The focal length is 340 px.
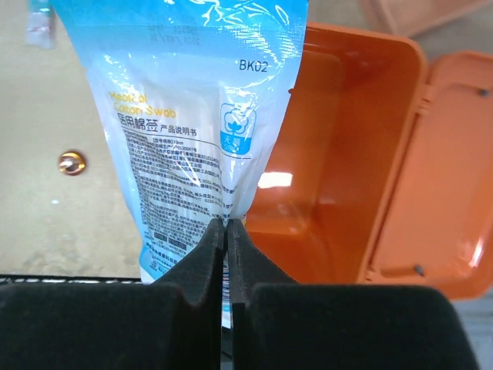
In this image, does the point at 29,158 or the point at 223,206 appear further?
the point at 29,158

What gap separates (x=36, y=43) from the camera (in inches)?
11.87

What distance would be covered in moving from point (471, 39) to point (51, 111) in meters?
0.429

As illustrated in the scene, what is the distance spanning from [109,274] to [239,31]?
1.190 feet

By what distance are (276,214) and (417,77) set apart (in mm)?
206

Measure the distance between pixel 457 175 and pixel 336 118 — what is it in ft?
0.410

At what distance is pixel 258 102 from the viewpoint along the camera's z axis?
0.121 meters

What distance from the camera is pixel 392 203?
0.260 meters

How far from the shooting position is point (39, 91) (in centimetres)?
31.9

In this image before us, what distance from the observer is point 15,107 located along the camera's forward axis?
1.054 ft

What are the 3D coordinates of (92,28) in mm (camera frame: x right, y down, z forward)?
(-59, -60, 126)

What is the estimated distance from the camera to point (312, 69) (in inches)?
13.39

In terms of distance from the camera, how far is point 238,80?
12.0 centimetres

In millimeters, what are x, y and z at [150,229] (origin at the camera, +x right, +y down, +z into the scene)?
(-50, 23, 171)

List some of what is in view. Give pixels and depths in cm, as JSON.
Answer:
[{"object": "blue-white cotton swab bag", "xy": [189, 116], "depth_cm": 13.2}]

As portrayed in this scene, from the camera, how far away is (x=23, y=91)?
0.317 m

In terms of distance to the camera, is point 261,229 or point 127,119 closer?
point 127,119

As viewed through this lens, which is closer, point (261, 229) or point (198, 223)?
point (198, 223)
